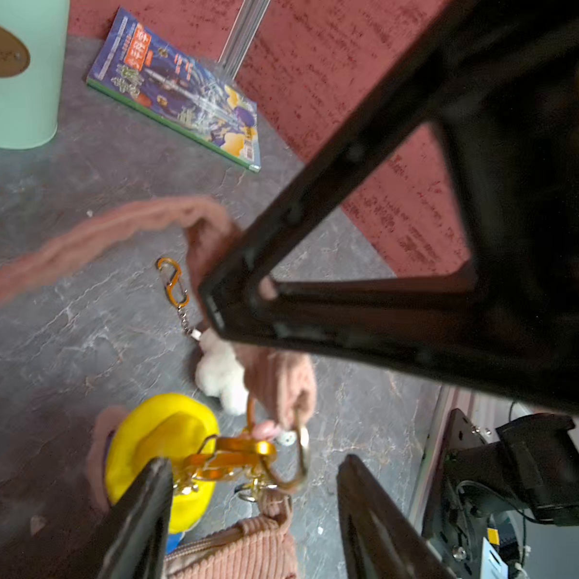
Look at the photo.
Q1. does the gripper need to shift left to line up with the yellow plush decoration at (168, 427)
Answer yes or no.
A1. yes

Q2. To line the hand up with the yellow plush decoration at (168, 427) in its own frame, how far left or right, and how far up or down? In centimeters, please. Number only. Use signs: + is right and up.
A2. (-4.0, -3.6)

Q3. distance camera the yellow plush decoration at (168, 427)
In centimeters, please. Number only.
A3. 15.2

